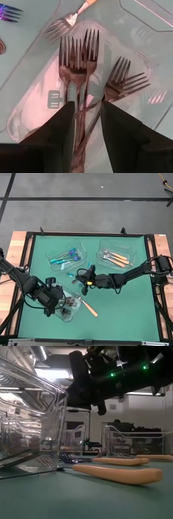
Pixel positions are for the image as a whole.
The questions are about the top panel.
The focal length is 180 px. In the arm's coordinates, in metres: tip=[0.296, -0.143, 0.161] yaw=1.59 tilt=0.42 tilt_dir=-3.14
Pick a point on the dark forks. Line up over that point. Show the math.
Dark forks: pixel (80, 59)
Spot straight below the gripper: (77, 97)
Gap right in the picture ≈ 0.005 m
Gap up in the picture ≈ 0.059 m
Picture right, in the arm's axes = (cos(yaw), sin(yaw)) = (cos(1.59), sin(1.59)) = (-0.019, 1.000)
Picture up, in the arm's axes = (-sin(yaw), cos(yaw)) = (-1.000, -0.019)
Move = gap right * picture right + gap up * picture up = 0.005 * (-0.019, 1.000) + 0.059 * (-1.000, -0.019) = (-0.059, 0.004) m
Target = tip + move = (0.296, -0.143) + (-0.059, 0.004) = (0.237, -0.139) m
Distance to move = sqrt((-0.059)^2 + 0.004^2) = 0.059 m
Lined up already (within 0.02 m)? 0.059 >= 0.02, so no
